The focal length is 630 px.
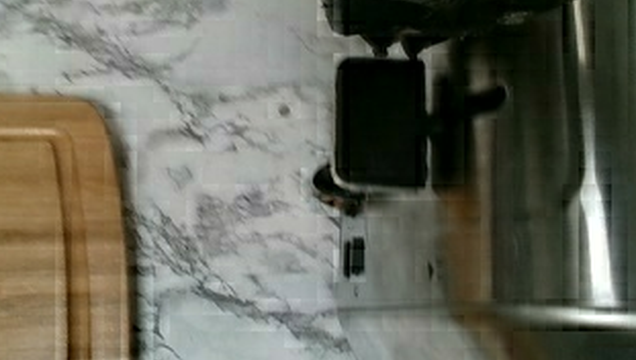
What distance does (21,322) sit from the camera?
10.64 inches

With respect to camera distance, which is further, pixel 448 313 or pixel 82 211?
pixel 82 211

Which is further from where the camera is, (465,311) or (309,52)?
(309,52)

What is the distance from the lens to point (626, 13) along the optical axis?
152 millimetres

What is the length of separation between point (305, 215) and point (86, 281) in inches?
4.31

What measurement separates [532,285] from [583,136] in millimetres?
37

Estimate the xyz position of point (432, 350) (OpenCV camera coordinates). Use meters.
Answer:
(0.035, 0.052, 0.196)

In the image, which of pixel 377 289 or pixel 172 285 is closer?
pixel 377 289

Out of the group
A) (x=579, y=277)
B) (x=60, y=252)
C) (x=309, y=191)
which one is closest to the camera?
(x=579, y=277)

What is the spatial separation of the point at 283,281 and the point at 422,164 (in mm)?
144

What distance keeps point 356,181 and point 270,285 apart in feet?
0.45

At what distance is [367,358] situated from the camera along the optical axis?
0.27 metres

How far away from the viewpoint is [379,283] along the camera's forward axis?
0.23 m

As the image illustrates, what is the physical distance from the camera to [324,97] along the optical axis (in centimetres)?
33.8

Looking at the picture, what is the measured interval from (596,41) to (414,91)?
53 mm

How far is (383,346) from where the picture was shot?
0.24 m

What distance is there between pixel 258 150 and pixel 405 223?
5.34 inches

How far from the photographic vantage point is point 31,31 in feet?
1.04

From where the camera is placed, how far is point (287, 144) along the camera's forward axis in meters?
0.33

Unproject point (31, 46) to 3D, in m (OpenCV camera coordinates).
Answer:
(-0.147, -0.069, 0.317)

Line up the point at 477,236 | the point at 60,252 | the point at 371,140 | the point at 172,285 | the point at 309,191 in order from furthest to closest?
the point at 309,191, the point at 172,285, the point at 60,252, the point at 371,140, the point at 477,236

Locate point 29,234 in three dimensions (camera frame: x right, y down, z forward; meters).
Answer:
(-0.129, 0.024, 0.278)

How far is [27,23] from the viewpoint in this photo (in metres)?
0.32
